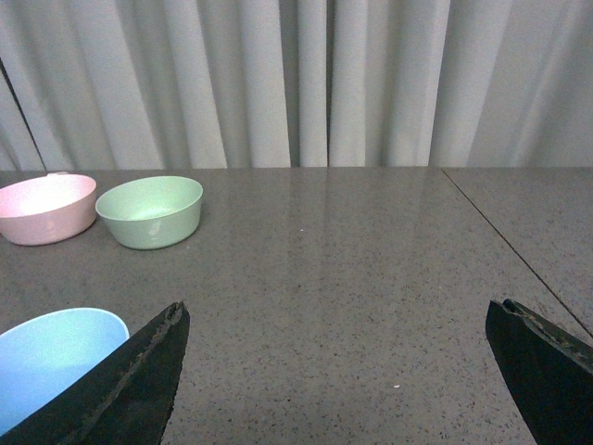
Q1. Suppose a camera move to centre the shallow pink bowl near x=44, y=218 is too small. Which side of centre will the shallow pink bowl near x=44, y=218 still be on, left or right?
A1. left

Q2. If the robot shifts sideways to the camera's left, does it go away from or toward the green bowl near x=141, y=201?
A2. toward

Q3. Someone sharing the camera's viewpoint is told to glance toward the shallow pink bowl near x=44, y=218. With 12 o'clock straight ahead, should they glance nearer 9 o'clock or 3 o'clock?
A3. 9 o'clock

